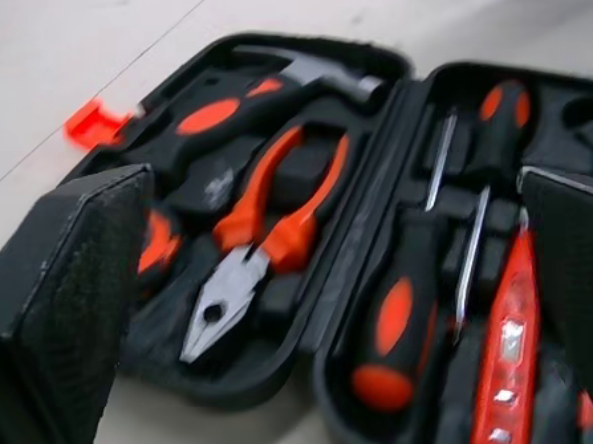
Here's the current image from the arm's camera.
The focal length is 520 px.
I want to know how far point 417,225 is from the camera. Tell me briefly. The camera sees point 417,225 at a depth of 230 millimeters.
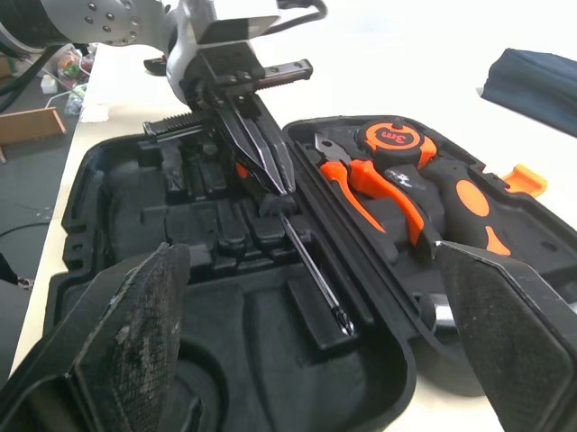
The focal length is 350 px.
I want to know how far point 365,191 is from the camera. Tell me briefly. The camera sees point 365,191 at a depth of 268 millimeters.
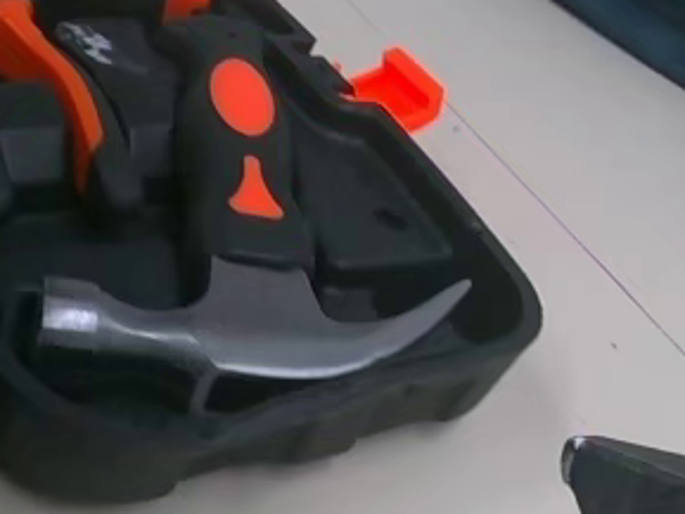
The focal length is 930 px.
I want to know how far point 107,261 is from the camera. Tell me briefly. The camera sees point 107,261 at a depth of 217 millimeters.
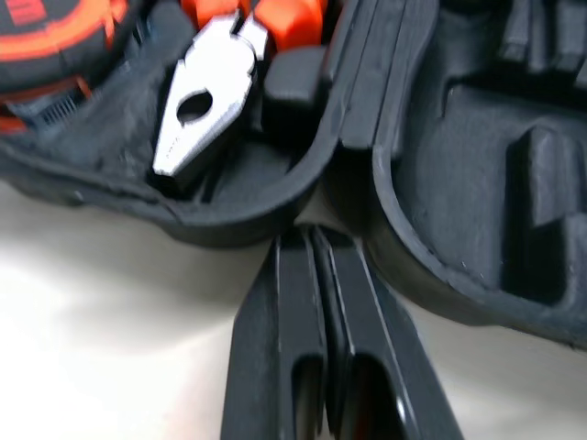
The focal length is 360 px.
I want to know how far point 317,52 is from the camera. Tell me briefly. The camera sees point 317,52 at a depth of 95 millimeters.
